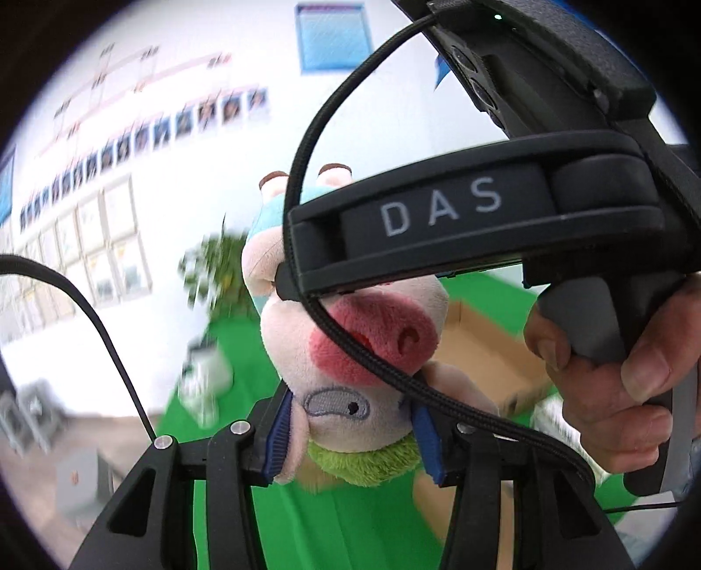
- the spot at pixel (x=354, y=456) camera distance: 4.0 in.
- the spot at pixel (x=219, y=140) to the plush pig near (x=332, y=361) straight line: 56.1 in.
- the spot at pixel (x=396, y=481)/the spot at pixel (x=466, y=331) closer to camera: The spot at pixel (x=396, y=481).
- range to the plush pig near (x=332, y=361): 3.2 in.
